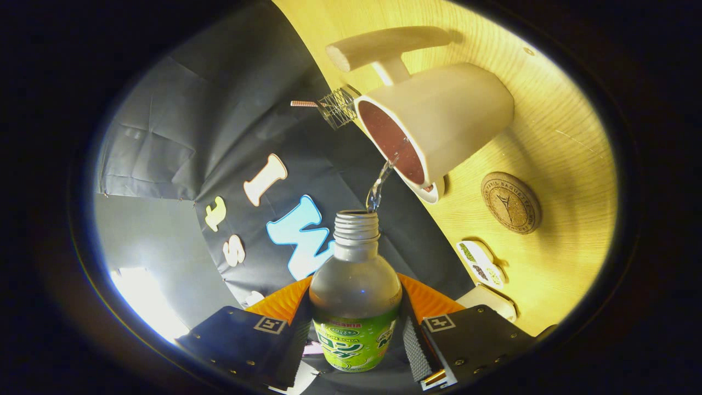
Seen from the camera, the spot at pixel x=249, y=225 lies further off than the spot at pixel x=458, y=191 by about 0.52m.
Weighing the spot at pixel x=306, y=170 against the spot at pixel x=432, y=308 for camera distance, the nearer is the spot at pixel x=432, y=308.
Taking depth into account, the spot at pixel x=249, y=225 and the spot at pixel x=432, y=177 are 0.90m apart.
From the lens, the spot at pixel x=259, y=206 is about 0.77m away.
